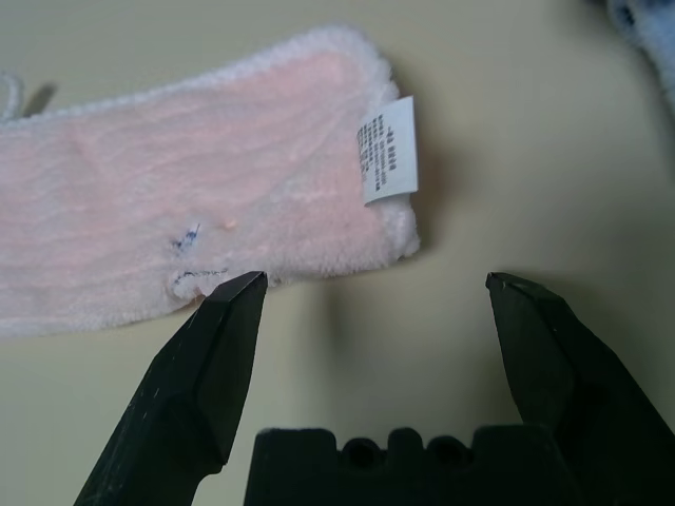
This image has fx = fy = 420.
Question: distance the surface at <296, 66> and the white care label at pixel <386, 150>
Answer: 67 mm

Question: Estimate how far from the lens the surface at <182, 32> is.
Answer: 230 mm

Question: What distance separates the white care label at pixel <386, 150> from the camera?
Answer: 134 mm

Question: What distance is the surface at <73, 333> from the camera at?
Answer: 187 mm

Question: Could you figure out which of the surface at <296, 66> and the surface at <449, 234> is farther away?
Answer: The surface at <296, 66>

Question: Say which is more distant from the camera: the surface at <499, 89> or the surface at <668, 130>.
Answer: The surface at <499, 89>

